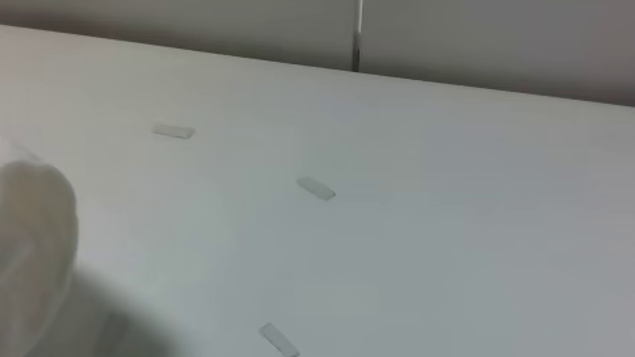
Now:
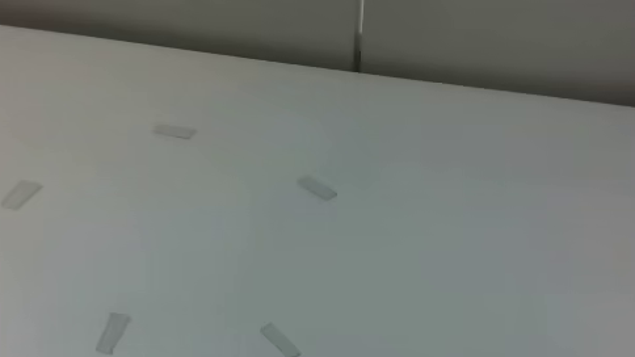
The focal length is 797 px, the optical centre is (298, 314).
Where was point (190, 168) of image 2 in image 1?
[189, 168]
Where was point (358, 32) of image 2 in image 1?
[357, 31]
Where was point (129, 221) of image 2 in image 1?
[127, 221]
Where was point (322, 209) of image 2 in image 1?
[321, 209]
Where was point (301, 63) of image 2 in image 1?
[300, 63]
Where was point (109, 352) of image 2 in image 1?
[109, 352]
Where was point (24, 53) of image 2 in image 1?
[22, 53]
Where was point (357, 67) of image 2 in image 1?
[356, 67]
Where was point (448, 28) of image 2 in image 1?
[447, 27]
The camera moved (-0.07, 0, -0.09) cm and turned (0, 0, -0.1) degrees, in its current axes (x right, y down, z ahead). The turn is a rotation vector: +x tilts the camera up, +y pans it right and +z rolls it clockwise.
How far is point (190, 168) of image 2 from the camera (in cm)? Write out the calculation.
In image 1: (189, 168)
Lens distortion: small
Without the rotation = (189, 168) rotated by (0, 0, 0.1) degrees = (189, 168)
Parallax in x = 189 - 190 = -1 px, too small to triangulate
Depth ≈ 60.2 cm
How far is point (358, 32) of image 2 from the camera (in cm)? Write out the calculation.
In image 1: (357, 31)
Lens distortion: small
Without the rotation = (357, 31) rotated by (0, 0, 0.1) degrees = (357, 31)
Parallax in x = 357 - 358 = -1 px, too small to triangulate
Depth ≈ 68.5 cm
